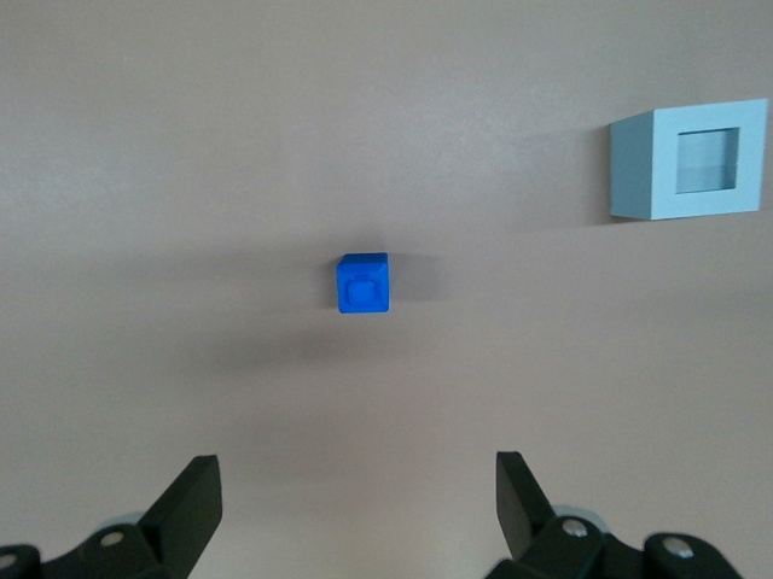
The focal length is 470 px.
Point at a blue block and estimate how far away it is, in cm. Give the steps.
Location: (685, 162)
Endpoints: (684, 108), (694, 215)
Size in pixels = sqrt((694 - 684)^2 + (215 - 108)^2) = 107 px
True size ≈ 8.9 cm
Distance = focal length * true size / size in pixels = 470 * 8.9 / 107 = 39.1 cm
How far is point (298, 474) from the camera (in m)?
0.539
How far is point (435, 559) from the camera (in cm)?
56.3
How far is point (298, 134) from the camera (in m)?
0.457
